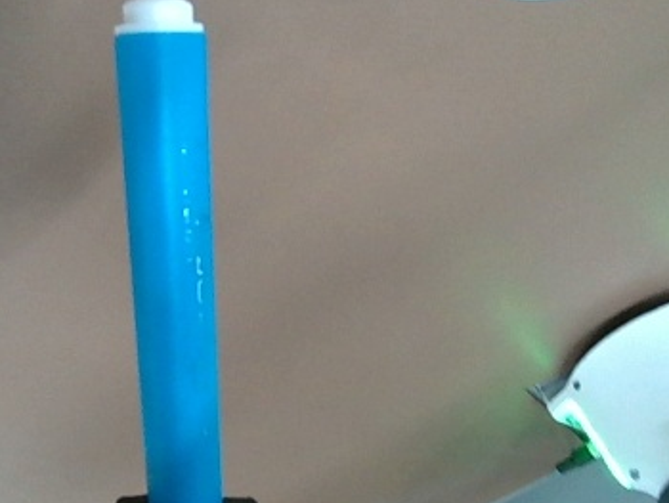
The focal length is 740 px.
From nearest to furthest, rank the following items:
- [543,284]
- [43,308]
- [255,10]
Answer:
[255,10]
[43,308]
[543,284]

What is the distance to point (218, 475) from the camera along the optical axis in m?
0.149

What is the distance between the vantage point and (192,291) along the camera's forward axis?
0.133 meters

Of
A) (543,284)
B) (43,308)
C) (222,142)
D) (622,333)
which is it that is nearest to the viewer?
(222,142)

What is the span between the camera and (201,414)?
140 mm

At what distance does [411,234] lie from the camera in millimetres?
450

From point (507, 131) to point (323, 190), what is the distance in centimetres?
10.3

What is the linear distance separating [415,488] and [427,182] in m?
0.408

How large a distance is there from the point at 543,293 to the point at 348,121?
0.235m

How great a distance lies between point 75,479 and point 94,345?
0.529ft

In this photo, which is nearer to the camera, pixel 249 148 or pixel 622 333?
pixel 249 148

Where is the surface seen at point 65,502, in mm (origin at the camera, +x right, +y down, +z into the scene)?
(-211, 198, 556)

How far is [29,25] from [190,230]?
202 mm

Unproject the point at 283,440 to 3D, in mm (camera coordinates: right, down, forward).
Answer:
(-41, 150, 584)

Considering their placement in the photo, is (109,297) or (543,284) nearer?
(109,297)

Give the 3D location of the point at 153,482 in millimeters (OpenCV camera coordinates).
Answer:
(-36, 47, 144)

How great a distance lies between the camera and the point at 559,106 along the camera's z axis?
412mm

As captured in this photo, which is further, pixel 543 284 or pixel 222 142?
pixel 543 284

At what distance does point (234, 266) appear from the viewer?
421 mm

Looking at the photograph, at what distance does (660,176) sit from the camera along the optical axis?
0.484 metres

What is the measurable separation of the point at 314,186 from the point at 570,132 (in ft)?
0.483

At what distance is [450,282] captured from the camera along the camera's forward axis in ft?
1.627

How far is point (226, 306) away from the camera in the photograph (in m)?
0.444
